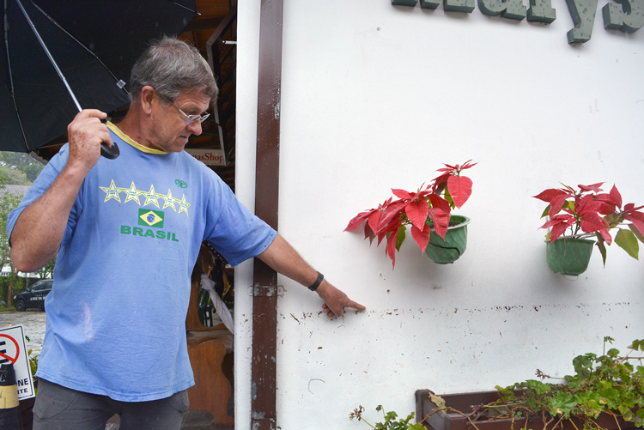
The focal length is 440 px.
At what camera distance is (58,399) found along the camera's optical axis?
1334 mm

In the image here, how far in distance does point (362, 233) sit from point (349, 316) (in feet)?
1.31

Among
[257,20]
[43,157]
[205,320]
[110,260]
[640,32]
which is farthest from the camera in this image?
[43,157]

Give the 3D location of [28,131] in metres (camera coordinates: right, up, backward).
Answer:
(-1.55, 0.44, -2.34)

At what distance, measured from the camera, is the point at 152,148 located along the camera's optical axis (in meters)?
1.59

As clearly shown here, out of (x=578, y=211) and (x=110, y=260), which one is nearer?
(x=110, y=260)

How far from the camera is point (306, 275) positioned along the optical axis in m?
1.91

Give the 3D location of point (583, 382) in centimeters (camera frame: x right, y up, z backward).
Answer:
(121, -77, -205)

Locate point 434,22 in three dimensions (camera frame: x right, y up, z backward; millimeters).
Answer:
(581, 997, -2297)

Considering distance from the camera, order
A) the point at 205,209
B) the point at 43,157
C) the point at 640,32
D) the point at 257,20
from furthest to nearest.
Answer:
1. the point at 43,157
2. the point at 640,32
3. the point at 257,20
4. the point at 205,209

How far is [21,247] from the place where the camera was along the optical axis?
1250mm

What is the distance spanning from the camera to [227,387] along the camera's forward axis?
2.95m

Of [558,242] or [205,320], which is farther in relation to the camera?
[205,320]

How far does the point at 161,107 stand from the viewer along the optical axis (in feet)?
5.00

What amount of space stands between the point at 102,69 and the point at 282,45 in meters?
0.94

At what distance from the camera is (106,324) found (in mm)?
1372

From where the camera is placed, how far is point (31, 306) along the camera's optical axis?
3418 millimetres

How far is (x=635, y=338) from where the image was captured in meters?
2.38

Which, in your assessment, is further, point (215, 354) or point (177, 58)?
point (215, 354)

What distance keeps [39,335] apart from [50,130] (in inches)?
52.8

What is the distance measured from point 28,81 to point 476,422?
2.53 m

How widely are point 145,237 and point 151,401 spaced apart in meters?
0.55

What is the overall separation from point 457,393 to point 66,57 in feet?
7.97
